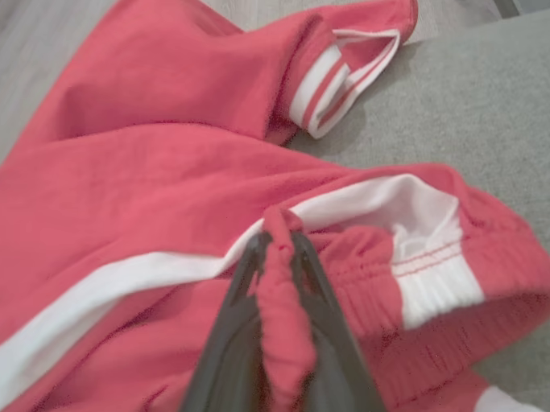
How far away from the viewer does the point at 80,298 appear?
126mm

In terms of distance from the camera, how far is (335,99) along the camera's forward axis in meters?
0.18

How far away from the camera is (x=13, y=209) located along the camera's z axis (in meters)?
0.16

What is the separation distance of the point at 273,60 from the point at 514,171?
0.11 meters

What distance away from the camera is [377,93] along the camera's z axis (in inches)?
7.96

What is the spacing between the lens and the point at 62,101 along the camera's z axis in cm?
17.2

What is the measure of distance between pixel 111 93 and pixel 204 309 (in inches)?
4.20

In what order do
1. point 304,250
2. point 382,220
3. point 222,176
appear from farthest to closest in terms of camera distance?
point 222,176, point 382,220, point 304,250

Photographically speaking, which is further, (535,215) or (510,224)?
(535,215)

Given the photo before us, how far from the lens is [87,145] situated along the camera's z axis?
164 mm

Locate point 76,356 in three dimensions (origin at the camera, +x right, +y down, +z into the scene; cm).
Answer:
(-6.3, 4.8, 12.2)

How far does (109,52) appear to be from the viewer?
0.574 ft

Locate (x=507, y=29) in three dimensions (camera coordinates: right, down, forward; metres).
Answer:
(0.123, -0.094, 0.205)

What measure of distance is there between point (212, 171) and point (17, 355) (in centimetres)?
9.1

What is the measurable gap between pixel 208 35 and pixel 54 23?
139.4 cm

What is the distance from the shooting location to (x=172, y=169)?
157mm

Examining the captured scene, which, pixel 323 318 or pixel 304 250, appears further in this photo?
pixel 304 250

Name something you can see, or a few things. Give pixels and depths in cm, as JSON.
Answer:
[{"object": "red garment", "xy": [125, 179], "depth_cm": 15.8}]
